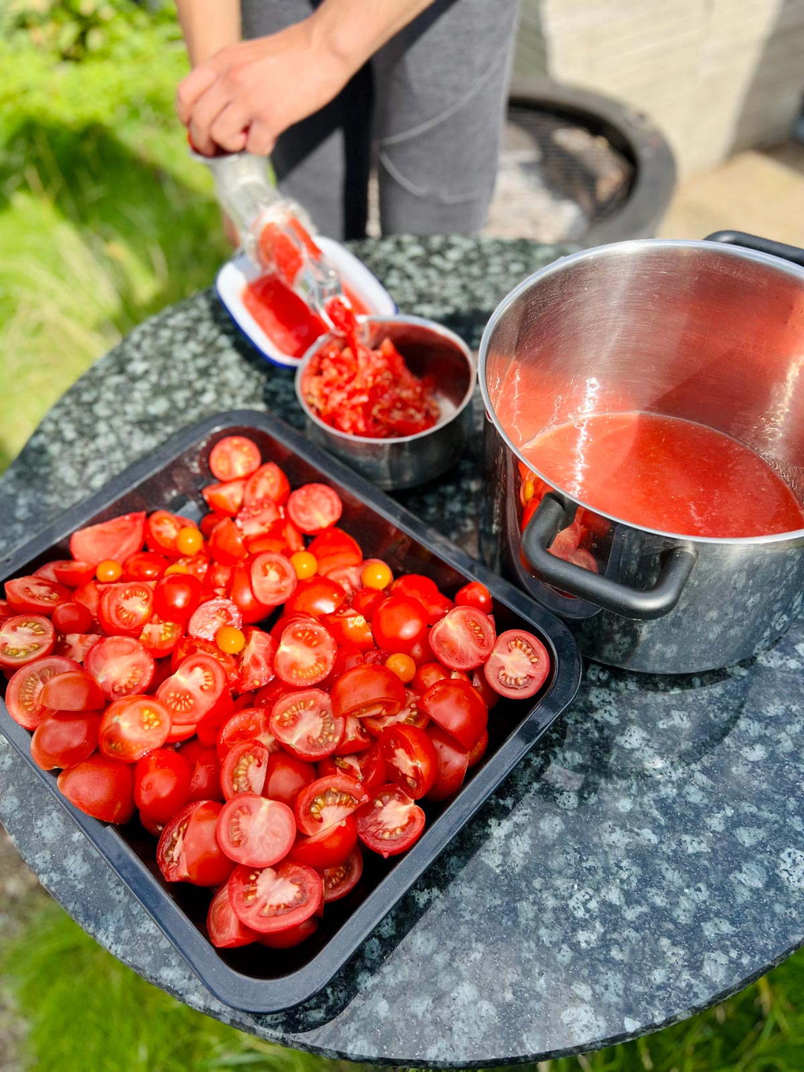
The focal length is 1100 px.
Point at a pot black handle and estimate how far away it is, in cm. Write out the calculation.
Location: (595, 582)
Edges: (522, 537), (677, 601)
Apparent size = √((677 - 522)² + (601 - 537)²) = 168 px
True size ≈ 10.5 cm
Distance from the camera = focal length · true size / apparent size = 1100 · 10.5 / 168 = 68.8 cm
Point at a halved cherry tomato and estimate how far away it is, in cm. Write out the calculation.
Location: (275, 895)
Edges: (230, 898), (323, 893)
Apparent size = √((323 - 230)² + (898 - 893)²) = 93 px
True size ≈ 5.7 cm
Distance from the camera = focal length · true size / apparent size = 1100 · 5.7 / 93 = 67.4 cm
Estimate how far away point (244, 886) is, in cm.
67.7
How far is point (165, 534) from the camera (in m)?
0.880
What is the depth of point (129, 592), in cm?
82.4
